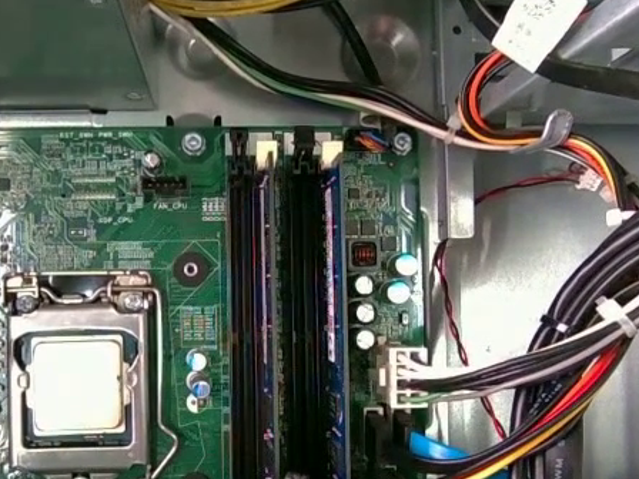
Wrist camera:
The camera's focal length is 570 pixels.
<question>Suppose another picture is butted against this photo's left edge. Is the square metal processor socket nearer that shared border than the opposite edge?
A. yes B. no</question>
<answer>A</answer>
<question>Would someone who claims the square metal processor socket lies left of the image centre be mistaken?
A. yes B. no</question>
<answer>B</answer>
